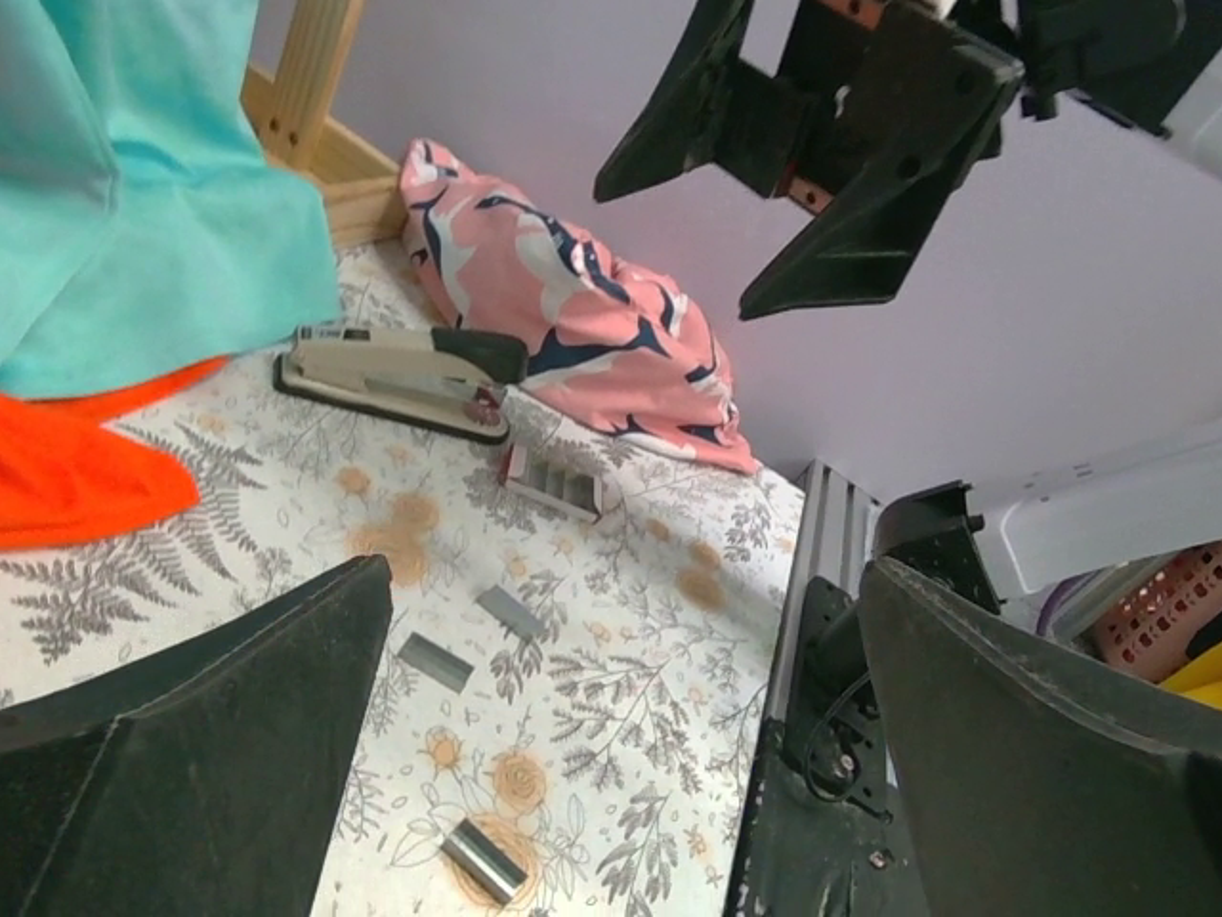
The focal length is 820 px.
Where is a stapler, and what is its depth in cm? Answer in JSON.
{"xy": [417, 377], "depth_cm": 52.9}
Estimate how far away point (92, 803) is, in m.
0.068
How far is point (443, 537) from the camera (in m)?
0.475
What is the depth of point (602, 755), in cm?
41.7
